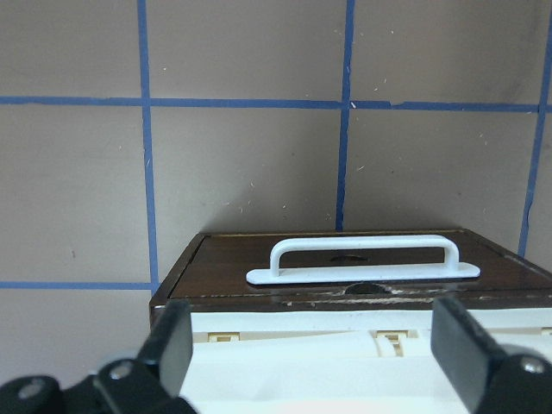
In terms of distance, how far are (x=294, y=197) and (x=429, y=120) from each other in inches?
7.51

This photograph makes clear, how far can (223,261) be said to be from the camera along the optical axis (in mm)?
406

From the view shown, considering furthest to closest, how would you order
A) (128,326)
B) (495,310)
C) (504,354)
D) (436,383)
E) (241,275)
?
(128,326) > (241,275) > (495,310) > (436,383) > (504,354)

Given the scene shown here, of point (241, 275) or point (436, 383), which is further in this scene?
point (241, 275)

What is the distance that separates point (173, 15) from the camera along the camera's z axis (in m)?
0.463

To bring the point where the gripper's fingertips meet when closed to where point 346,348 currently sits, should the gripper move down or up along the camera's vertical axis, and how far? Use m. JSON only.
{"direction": "down", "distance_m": 0.058}

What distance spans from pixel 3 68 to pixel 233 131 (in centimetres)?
27.8

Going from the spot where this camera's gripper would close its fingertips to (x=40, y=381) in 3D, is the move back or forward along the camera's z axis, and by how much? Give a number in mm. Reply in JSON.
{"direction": "back", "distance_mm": 65}

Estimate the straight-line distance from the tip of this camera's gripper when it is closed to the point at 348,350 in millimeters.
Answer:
134

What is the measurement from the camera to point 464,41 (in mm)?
474

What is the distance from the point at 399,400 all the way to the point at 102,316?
43.0 cm

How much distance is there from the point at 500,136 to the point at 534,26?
0.431 feet

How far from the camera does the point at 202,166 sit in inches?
19.61

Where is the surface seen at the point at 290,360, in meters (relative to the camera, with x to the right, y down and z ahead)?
(0.005, 0.100, 0.263)

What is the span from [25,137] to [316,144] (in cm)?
35.3

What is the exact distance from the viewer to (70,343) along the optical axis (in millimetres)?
544

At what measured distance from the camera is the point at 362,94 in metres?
0.484

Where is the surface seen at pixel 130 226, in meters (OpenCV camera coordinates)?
(-0.194, 0.026, 0.512)

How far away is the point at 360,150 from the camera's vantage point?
1.634ft

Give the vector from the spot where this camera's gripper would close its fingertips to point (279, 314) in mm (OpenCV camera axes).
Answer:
(-14, 44, 149)

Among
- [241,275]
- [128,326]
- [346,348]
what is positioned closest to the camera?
[346,348]

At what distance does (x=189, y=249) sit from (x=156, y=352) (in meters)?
0.340

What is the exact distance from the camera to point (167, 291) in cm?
33.4

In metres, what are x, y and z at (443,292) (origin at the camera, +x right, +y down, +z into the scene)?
(0.130, 0.070, 0.325)

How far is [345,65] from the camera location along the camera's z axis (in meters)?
0.477

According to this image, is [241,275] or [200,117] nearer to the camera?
[241,275]

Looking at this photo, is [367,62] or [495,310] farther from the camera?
[367,62]
